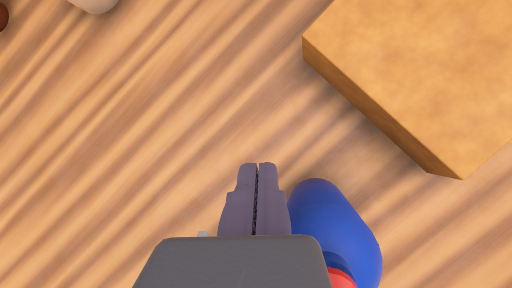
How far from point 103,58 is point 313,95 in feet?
1.024

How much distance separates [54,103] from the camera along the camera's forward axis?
0.396m

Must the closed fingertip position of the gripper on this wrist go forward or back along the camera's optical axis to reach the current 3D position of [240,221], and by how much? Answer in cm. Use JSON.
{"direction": "back", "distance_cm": 6.3}

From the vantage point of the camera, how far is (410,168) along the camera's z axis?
0.970ft

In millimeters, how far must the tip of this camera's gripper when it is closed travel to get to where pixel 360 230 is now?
71

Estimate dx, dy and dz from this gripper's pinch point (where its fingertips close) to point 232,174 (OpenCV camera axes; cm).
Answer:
(-3.3, 2.1, 17.0)

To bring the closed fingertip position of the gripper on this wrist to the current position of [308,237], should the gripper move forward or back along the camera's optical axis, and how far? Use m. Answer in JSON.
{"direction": "back", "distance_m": 0.120}

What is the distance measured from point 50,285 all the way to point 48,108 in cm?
27.3

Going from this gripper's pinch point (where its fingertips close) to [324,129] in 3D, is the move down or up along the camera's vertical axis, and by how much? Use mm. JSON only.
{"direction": "up", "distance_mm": 38}

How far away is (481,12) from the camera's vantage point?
0.223 metres

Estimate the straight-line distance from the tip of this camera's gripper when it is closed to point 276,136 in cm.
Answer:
16.4

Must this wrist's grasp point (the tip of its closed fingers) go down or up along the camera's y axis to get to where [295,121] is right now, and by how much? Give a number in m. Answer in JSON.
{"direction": "up", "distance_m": 0.048}

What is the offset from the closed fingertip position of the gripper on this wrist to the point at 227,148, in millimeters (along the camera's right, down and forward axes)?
(-40, -14, 172)

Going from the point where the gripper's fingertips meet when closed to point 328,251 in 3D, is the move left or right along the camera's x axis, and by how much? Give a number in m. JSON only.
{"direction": "right", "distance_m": 0.039}

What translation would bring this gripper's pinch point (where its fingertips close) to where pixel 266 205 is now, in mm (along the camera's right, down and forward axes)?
(3, 8, -52)

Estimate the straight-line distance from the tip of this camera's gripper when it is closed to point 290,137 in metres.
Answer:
0.164

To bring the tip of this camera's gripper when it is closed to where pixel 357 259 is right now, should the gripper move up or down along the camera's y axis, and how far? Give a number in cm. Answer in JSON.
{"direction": "down", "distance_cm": 4.5}

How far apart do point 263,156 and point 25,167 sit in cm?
38.4

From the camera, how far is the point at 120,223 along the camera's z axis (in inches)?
14.55

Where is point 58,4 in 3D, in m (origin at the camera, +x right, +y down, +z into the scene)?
(-0.307, -0.217, 0.397)
